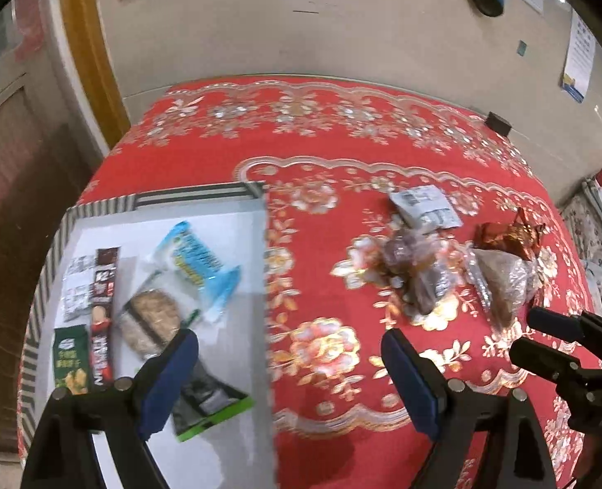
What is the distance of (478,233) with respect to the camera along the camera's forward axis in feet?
0.810

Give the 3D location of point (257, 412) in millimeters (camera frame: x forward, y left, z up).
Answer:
(143, 28, -114)

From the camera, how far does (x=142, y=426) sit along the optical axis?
0.161 feet

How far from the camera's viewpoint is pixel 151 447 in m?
0.114

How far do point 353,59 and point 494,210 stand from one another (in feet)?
1.413

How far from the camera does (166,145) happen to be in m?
0.302

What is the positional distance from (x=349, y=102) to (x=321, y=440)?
478mm

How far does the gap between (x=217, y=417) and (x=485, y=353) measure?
234 mm

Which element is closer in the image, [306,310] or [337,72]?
[306,310]

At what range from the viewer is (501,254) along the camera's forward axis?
19.9 centimetres

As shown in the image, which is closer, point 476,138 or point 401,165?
point 401,165

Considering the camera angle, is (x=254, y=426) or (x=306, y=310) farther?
(x=306, y=310)

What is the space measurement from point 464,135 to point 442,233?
31.2 cm

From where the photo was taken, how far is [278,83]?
434 millimetres

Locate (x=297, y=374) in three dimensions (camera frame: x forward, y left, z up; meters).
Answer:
(0.162, 0.002, -0.091)

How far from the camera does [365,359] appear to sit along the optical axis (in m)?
0.171

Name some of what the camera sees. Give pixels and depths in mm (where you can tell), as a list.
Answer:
- white packet [76, 287]: 156 mm
- shallow tray [152, 201]: 207 mm
- blue-and-white packet [198, 262]: 177 mm
- black-and-green pouch [210, 403]: 124 mm
- green cracker pouch [71, 359]
- long dark coffee stick [103, 320]: 142 mm

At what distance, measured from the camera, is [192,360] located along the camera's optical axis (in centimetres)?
9.5
